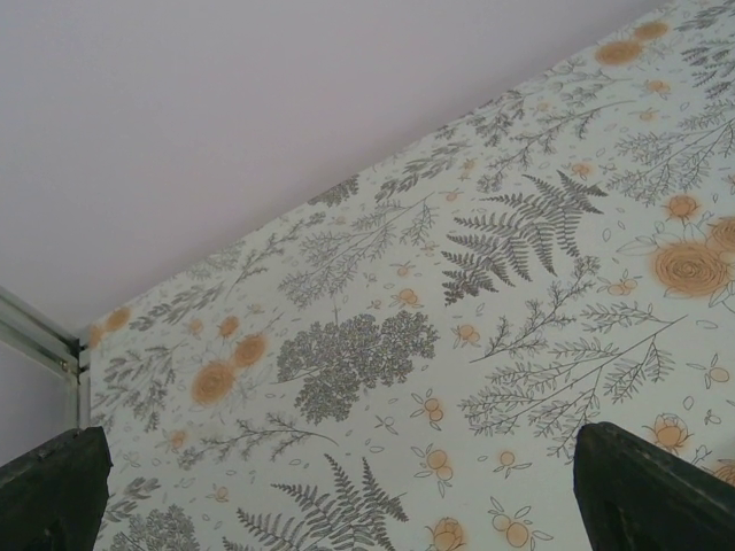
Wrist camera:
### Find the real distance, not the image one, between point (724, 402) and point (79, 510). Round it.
33 centimeters.

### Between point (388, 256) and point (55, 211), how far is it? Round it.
30 centimeters.

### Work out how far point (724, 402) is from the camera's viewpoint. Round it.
30 centimeters.

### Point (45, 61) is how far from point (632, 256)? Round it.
46 centimeters.

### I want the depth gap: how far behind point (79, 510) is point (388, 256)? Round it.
35 centimeters.

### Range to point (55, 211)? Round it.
43 centimeters.

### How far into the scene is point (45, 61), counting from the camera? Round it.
35 centimeters.

